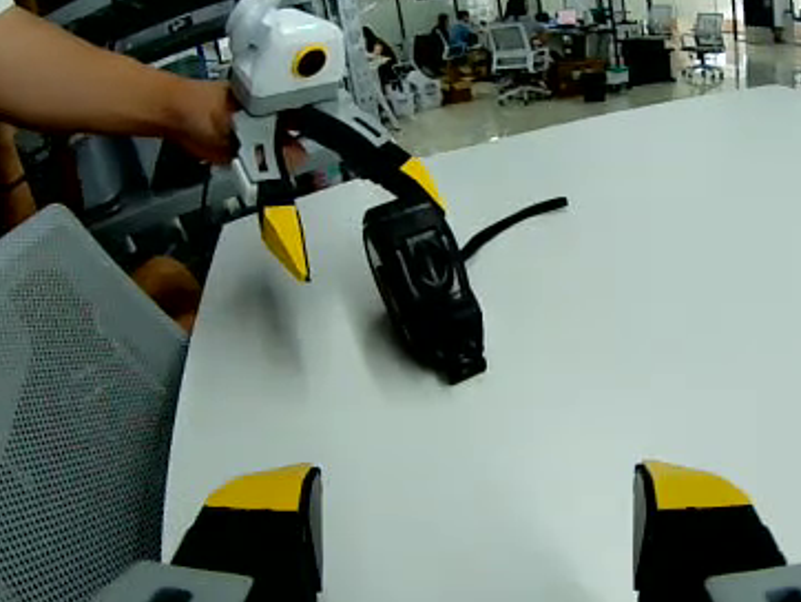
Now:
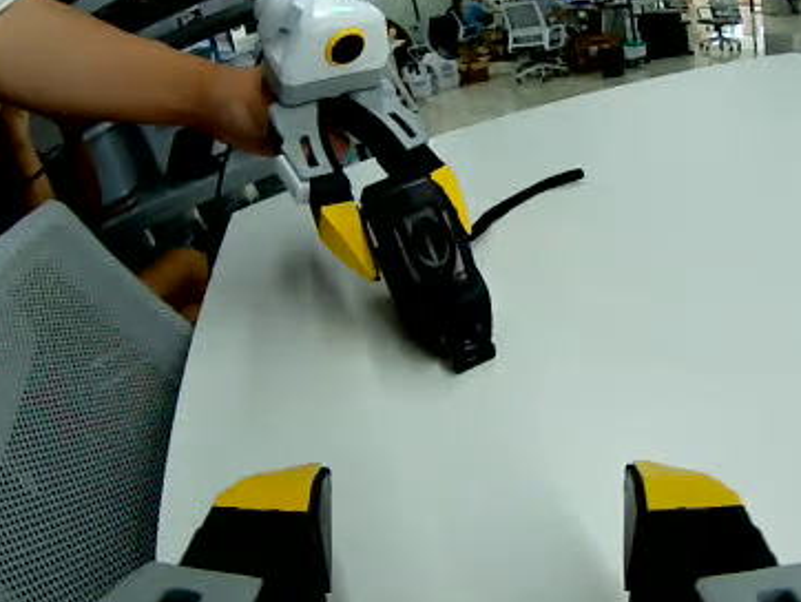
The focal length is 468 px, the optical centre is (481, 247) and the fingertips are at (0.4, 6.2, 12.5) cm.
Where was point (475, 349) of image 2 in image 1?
[469, 362]
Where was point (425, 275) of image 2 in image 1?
[425, 293]
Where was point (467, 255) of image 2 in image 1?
[463, 276]
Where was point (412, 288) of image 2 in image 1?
[411, 305]
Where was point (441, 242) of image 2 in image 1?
[441, 263]
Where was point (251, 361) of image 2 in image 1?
[250, 369]
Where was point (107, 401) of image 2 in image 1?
[106, 404]
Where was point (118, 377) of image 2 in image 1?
[117, 380]
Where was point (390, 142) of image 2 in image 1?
[380, 163]
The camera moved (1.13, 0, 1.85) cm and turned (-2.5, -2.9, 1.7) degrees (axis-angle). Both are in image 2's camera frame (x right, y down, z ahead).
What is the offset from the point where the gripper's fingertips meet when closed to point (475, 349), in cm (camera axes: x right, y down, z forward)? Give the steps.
In image 1: (469, 362)
Lens distortion: small
Without the rotation = (469, 362) rotated by (2.5, 2.9, -1.7) degrees = (496, 341)
Shift in x = 496 - 475 = 21 px
Pixels from centre = 496 - 481 = 15 px
Depth = (focal length × move right - pixels from centre × move ahead) / shift = (468 × 1.13 - 15 × 1.85) / 21 = (528.84 - 27.75) / 21 = 501.09 / 21 = 23.9 cm
Right of the camera = (x - centre x) × depth / focal length = (475 - 481) × 23.9 / 468 = -0.3 cm
Down from the camera = (y - centre y) × depth / focal length = (349 - 247) × 23.9 / 468 = 5.2 cm
Offset = (right, down, depth) - fingertips = (-0.3, 5.2, 23.9) - (0.4, 6.2, 12.5) = (-0.7, -1.0, 11.4) cm
Would closing now pinch that exact spot? no
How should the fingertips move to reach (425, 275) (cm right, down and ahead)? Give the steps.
In image 1: (425, 293)
Lens distortion: small
Without the rotation = (425, 293) rotated by (2.5, 2.9, -1.7) degrees = (450, 274)
Shift in x = 450 - 425 = 25 px
Pixels from centre = 450 - 481 = -31 px
Depth = (focal length × move right - pixels from centre × move ahead) / shift = (468 × 1.13 - (-31) × 1.85) / 25 = (528.84 - (-57.35)) / 25 = 586.19 / 25 = 23.4 cm
Right of the camera = (x - centre x) × depth / focal length = (425 - 481) × 23.4 / 468 = -2.8 cm
Down from the camera = (y - centre y) × depth / focal length = (275 - 247) × 23.4 / 468 = 1.4 cm
Offset = (right, down, depth) - fingertips = (-2.8, 1.4, 23.4) - (0.4, 6.2, 12.5) = (-3.2, -4.8, 10.9) cm
Would closing now pinch that exact spot? no
